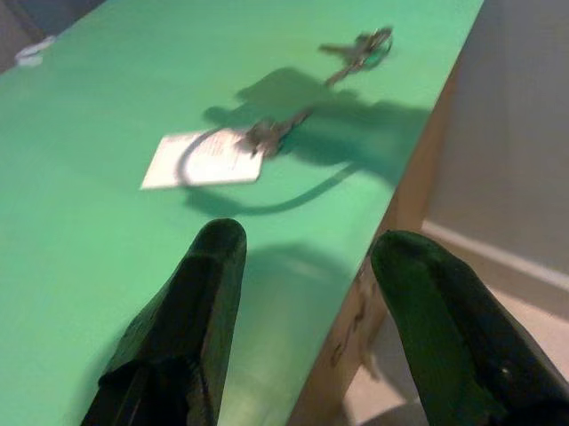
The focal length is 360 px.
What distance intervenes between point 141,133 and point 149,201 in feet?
0.223

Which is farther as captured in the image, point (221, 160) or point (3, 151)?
point (3, 151)

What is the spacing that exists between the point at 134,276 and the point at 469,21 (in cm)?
29.6

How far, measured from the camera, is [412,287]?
0.271 ft

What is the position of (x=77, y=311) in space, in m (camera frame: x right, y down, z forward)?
(-0.109, 0.051, 0.186)

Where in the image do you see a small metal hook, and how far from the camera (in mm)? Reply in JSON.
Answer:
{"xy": [268, 135], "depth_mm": 238}

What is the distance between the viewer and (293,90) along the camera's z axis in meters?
0.259

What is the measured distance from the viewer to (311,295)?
174 millimetres

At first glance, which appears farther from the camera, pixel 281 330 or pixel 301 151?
pixel 301 151

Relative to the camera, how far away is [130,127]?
26.9cm

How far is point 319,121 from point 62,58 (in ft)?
0.979

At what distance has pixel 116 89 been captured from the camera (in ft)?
1.001

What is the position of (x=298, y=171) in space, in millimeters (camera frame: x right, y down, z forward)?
(6, -25, 221)

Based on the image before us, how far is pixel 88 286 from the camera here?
0.194 metres

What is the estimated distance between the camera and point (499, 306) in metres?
0.068

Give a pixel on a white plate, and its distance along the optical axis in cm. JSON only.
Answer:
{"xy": [205, 160], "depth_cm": 23.3}

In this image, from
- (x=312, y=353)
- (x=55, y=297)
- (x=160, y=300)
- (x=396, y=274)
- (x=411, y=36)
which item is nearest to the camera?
(x=160, y=300)

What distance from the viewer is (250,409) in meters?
0.148

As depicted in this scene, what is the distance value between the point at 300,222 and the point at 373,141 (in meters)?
0.072
